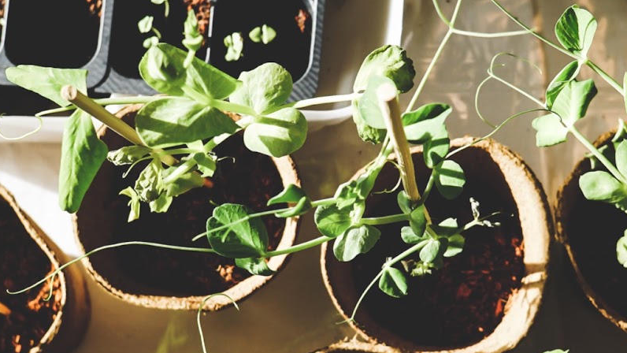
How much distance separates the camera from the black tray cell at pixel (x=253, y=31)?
39.8 cm.
